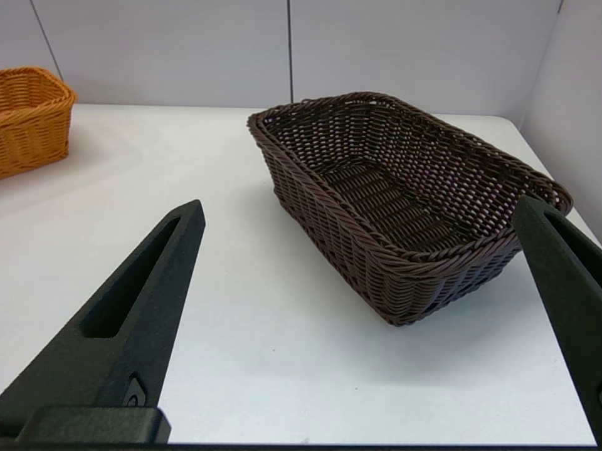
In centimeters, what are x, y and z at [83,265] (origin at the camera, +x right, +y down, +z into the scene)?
(-20.9, 3.8, 39.8)

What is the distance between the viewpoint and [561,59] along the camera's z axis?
0.529 meters

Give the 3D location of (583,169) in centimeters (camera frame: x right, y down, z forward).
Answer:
(34.8, -6.9, 47.8)

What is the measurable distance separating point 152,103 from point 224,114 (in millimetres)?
137

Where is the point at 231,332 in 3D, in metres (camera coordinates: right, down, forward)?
(-0.056, 0.087, 0.328)

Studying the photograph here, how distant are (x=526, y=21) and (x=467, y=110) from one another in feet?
0.467

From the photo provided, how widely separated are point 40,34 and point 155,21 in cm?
19.3

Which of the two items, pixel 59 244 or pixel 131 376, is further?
pixel 59 244

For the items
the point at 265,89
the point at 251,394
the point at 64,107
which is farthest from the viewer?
the point at 265,89

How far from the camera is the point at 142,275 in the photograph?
0.096m

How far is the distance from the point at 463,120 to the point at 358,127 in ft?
0.733

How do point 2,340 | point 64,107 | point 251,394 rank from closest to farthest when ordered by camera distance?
point 251,394 → point 2,340 → point 64,107

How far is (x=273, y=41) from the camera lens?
2.002 feet

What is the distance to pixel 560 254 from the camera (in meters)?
0.094

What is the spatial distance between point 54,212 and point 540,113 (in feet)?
2.164

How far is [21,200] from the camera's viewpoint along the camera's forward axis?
0.491 m

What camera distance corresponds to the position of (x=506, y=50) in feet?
1.880

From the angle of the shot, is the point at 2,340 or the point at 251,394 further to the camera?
the point at 2,340

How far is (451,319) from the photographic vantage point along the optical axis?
32.8 centimetres

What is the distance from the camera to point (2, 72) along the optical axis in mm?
605

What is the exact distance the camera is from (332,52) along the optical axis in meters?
0.609

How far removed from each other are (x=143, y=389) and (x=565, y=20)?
660mm
